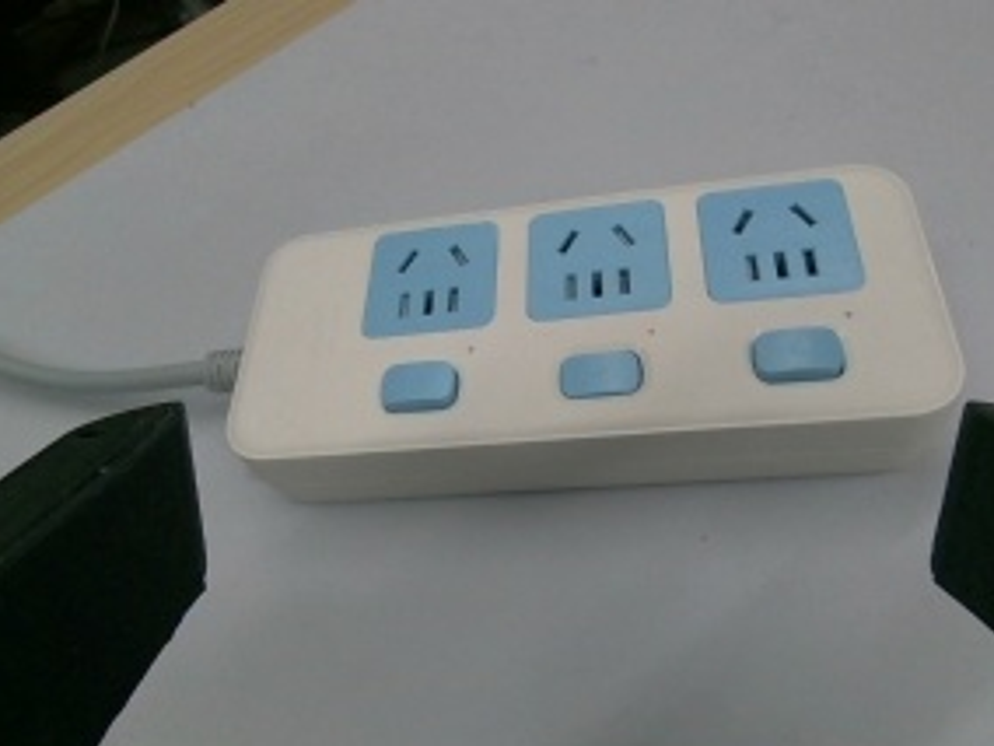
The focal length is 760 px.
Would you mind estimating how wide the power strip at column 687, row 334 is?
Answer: Approximately 7.2 centimeters.
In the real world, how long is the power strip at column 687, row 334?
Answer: Approximately 16.4 centimeters.
